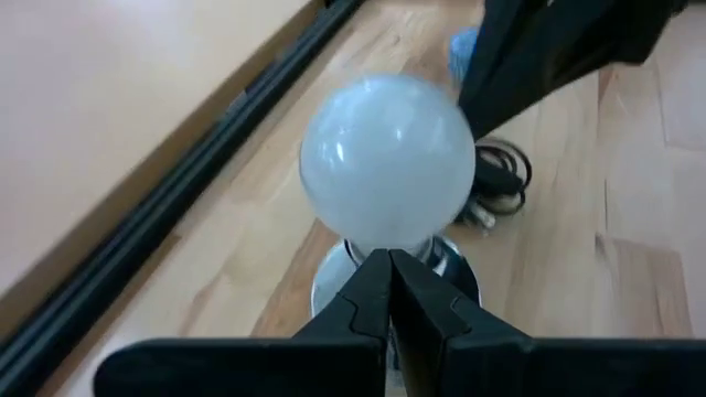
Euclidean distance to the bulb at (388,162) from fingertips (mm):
31
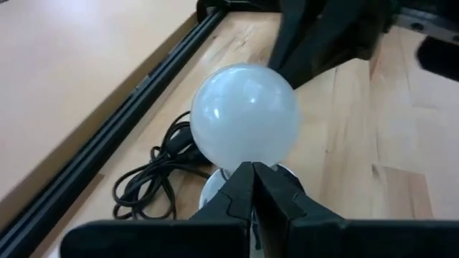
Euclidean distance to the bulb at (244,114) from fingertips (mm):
28
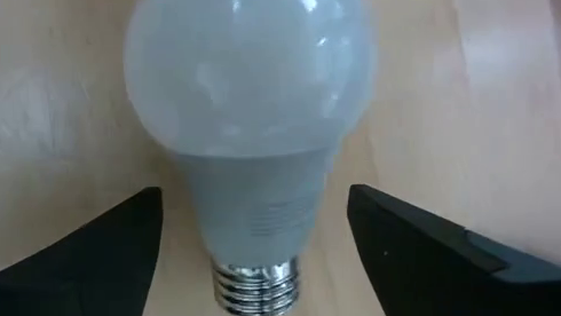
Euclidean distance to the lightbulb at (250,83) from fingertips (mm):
40
